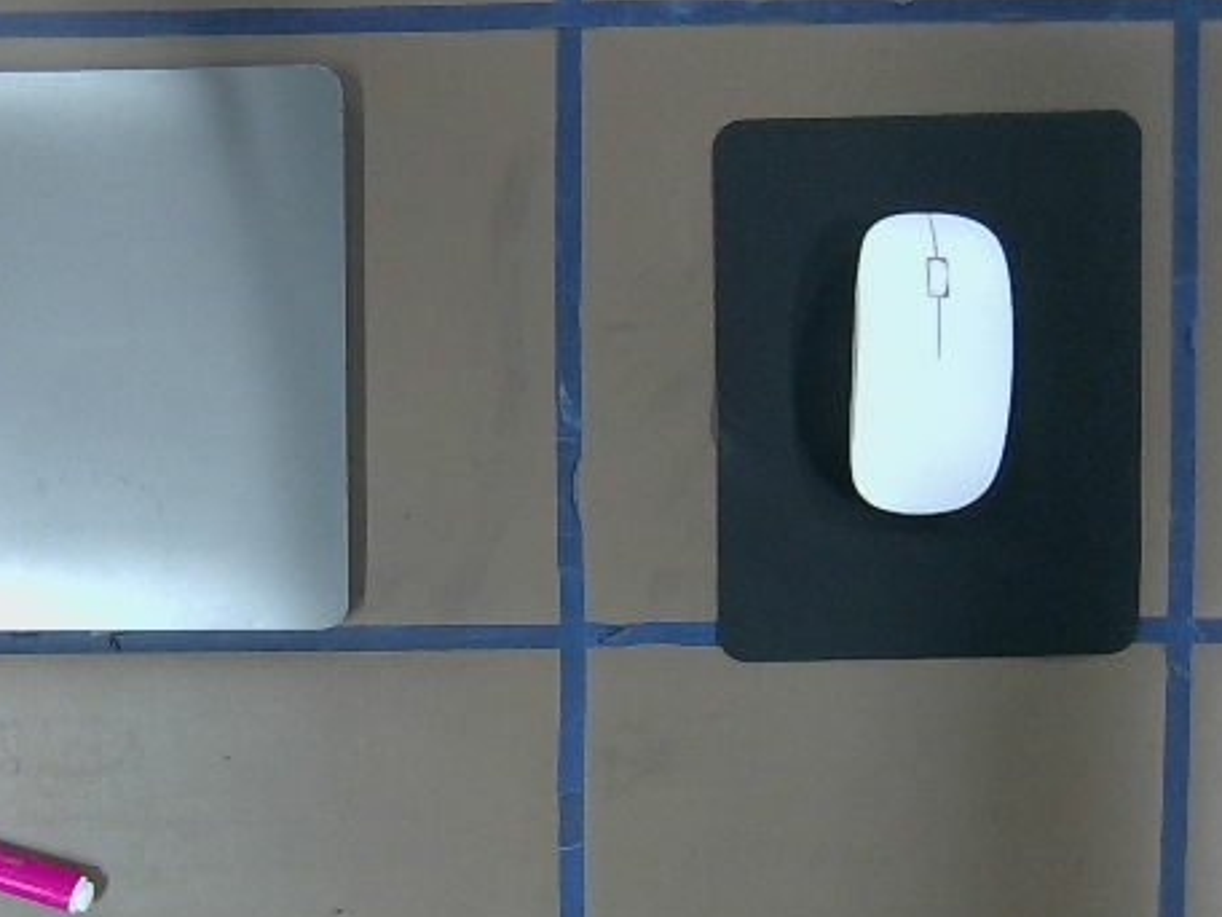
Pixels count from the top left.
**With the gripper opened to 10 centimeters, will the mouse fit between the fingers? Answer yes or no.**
Yes

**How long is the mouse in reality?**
11.2 centimeters

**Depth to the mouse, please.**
45.8 centimeters

